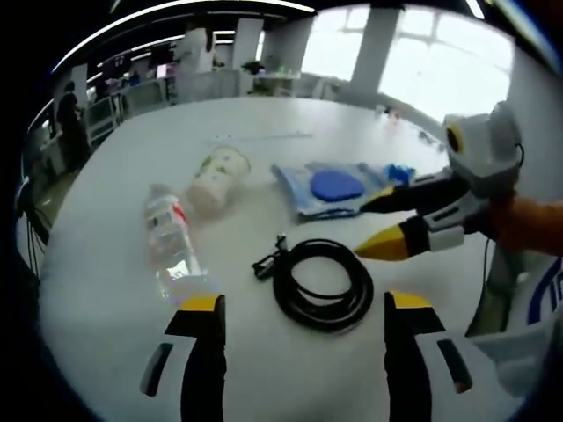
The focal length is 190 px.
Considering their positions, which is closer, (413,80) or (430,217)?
(430,217)

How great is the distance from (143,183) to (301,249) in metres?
0.307

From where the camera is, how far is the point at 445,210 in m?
0.120

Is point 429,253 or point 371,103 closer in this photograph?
point 429,253

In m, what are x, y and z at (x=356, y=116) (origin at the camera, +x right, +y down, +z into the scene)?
(0.303, -0.534, 0.860)

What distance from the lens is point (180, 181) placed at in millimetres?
270

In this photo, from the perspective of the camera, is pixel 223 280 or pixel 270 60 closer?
pixel 223 280

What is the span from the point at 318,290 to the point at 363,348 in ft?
0.271

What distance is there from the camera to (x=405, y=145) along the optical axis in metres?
0.685

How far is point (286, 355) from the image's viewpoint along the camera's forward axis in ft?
0.443

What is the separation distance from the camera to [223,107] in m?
0.624

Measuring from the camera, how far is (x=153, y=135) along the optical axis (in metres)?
0.392

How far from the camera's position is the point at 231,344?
0.435ft

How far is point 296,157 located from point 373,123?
0.710 metres

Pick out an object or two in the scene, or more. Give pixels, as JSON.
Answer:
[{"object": "coiled cable", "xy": [322, 283]}]

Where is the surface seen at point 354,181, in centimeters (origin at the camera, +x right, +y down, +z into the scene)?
(10.3, -6.6, 33.5)

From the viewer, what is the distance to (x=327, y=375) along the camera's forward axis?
0.409ft

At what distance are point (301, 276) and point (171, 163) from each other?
33.2 centimetres
